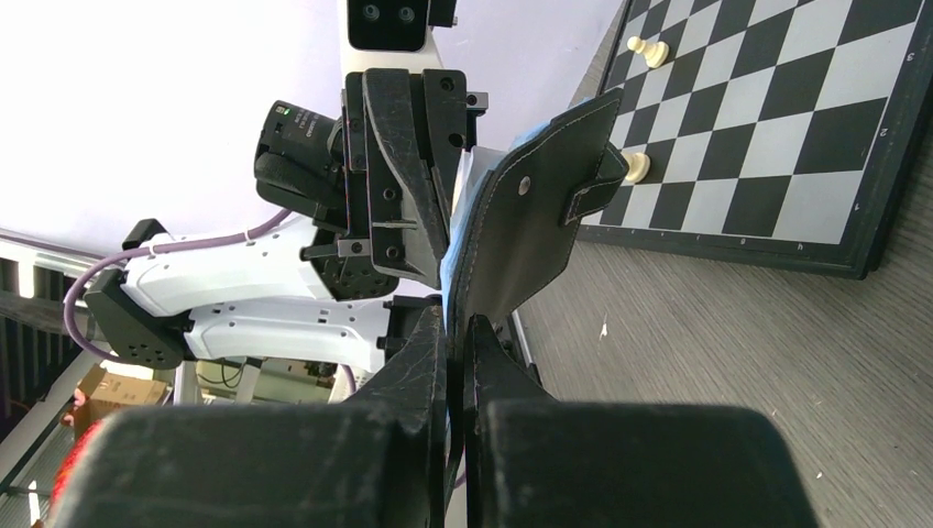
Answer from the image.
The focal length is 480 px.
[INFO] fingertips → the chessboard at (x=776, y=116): 24.2 centimetres
